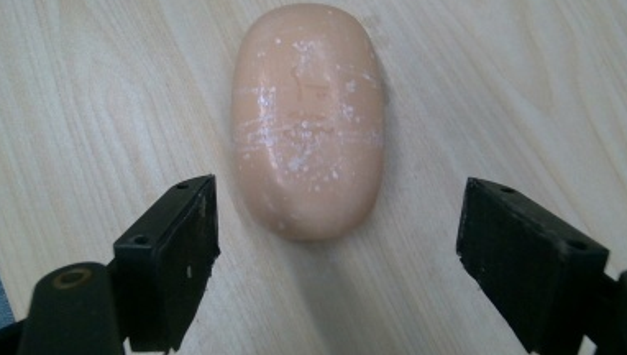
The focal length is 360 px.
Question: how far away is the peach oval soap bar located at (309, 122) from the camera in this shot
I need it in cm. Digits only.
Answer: 12.5

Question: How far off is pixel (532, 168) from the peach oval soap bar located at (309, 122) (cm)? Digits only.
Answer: 9.8

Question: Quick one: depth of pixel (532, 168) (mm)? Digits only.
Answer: 152

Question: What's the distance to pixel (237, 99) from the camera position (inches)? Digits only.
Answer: 5.1

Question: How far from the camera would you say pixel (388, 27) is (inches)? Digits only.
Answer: 6.2

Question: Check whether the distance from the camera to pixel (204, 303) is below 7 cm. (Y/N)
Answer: N

